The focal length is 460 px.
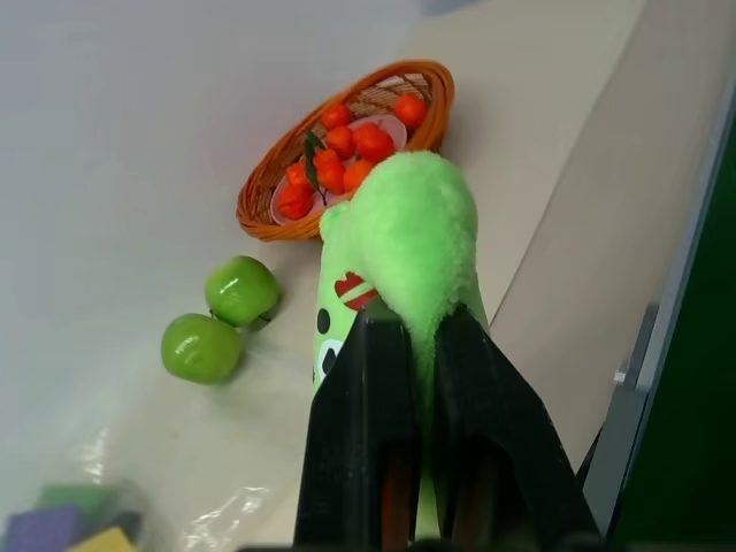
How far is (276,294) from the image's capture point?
46.9 cm

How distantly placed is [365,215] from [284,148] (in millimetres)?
532

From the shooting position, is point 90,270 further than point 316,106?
No

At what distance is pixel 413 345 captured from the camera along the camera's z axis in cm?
7.4

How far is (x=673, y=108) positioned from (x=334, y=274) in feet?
1.237

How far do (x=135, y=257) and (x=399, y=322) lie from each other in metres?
0.520

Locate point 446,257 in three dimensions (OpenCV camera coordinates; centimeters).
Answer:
(1.3, -0.3, 7.8)

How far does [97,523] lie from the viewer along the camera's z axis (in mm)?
386

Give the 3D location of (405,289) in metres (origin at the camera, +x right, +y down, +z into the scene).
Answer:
(0.006, 0.002, 0.077)

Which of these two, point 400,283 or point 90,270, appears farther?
point 90,270

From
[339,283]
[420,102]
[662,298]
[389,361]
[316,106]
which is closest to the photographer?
[389,361]

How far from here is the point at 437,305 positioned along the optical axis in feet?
0.248

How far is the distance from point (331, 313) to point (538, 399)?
6.2cm

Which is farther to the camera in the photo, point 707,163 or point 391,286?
point 707,163

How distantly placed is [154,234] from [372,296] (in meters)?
0.503

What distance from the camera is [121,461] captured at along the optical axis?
0.462 metres

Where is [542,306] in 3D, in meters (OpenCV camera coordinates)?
(0.122, 0.021, 0.317)

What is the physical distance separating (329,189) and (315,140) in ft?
0.287

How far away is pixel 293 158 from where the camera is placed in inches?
22.60

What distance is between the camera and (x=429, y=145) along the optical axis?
40.5 cm

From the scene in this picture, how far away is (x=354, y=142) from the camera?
1.697 feet

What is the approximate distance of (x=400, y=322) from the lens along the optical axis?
0.075 metres

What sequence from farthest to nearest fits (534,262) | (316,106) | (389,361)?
(316,106), (534,262), (389,361)
